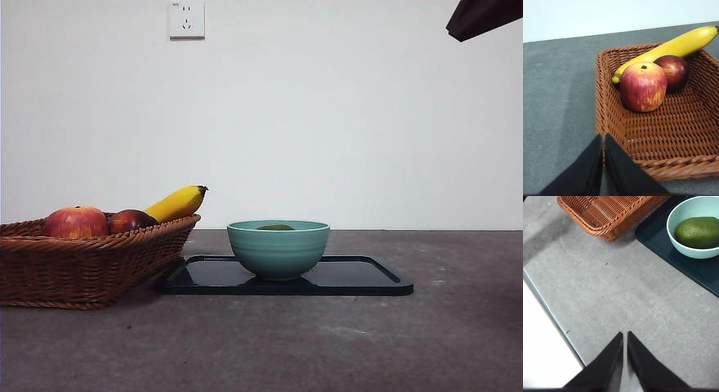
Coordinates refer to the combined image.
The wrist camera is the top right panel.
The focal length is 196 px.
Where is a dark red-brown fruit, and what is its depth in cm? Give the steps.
Position in the image: (672, 71)
Edges: (667, 55), (682, 84)
Apparent size = sqrt((682 - 667)^2 + (84 - 55)^2) = 33 px
Actual size ≈ 5.4 cm
Distance = focal length * actual size / apparent size = 196 * 5.4 / 33 = 32.1 cm
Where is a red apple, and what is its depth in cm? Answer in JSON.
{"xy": [642, 86], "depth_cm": 26.9}
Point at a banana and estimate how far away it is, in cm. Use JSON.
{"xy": [670, 48], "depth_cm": 35.4}
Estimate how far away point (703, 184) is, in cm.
21.5
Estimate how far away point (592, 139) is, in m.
0.28
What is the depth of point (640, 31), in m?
0.69
